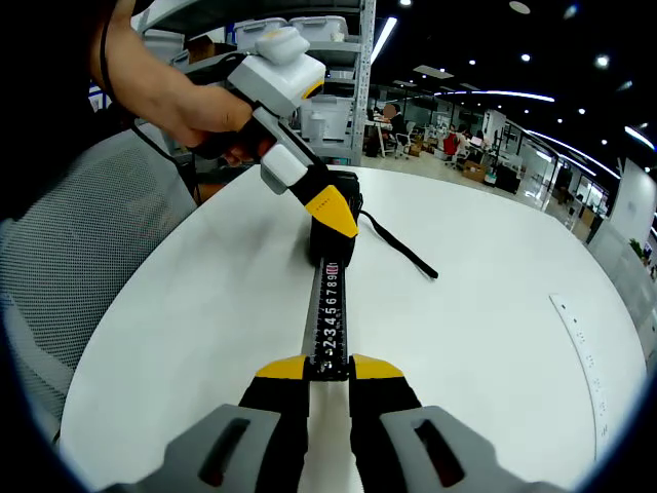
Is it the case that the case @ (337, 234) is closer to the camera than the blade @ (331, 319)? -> no
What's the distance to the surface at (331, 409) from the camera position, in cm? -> 11.6 cm
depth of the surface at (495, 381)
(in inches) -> 4.8 in
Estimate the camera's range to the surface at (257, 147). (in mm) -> 161 mm
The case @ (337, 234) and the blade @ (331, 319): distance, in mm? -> 92 mm
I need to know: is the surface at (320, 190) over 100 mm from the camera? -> yes
